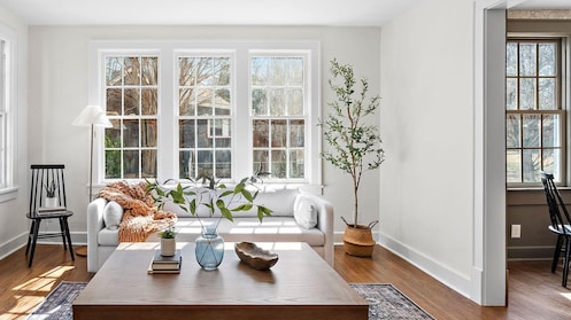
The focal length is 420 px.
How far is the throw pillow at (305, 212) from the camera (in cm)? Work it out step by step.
Endpoints: (304, 196), (304, 228)
Actual size ≈ 32.0 cm
Size in the image = 228 − 196 = 32 px
Distance = focal length × actual size ÷ size in the image = 420 × 32.0 ÷ 32 = 420.0 cm
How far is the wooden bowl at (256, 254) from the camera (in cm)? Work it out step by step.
Endpoints: (234, 244), (275, 264)
Actual size ≈ 27.9 cm
Size in the image = √((275 − 234)² + (264 − 244)²) = 46 px
Distance = focal length × actual size ÷ size in the image = 420 × 27.9 ÷ 46 = 254.7 cm
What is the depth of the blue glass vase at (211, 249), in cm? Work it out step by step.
Endpoints: (209, 221), (209, 271)
Actual size ≈ 29.7 cm
Size in the image = 271 − 221 = 50 px
Distance = focal length × actual size ÷ size in the image = 420 × 29.7 ÷ 50 = 249.5 cm
